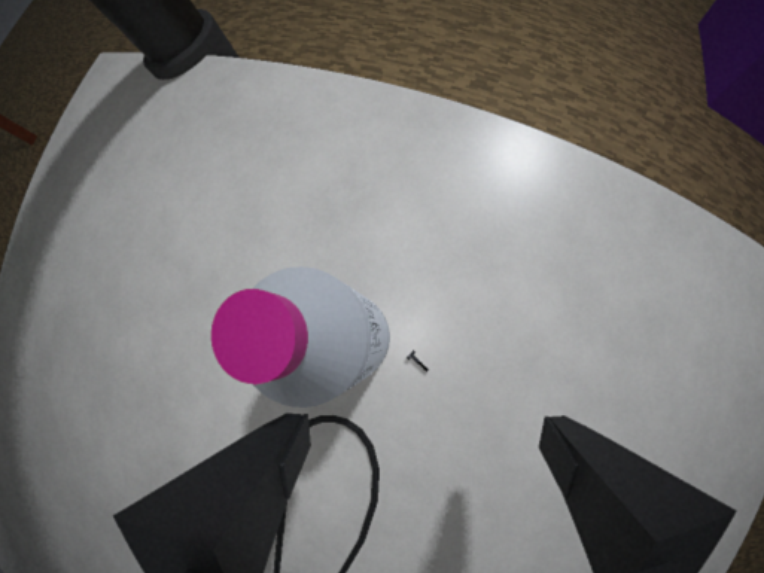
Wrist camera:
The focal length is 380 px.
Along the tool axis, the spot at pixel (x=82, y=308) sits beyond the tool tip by 12.1 cm.
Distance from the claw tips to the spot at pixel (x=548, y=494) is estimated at 15.0 cm.
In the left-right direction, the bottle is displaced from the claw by 4.7 cm left.
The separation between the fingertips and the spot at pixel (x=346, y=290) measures 6.9 cm.
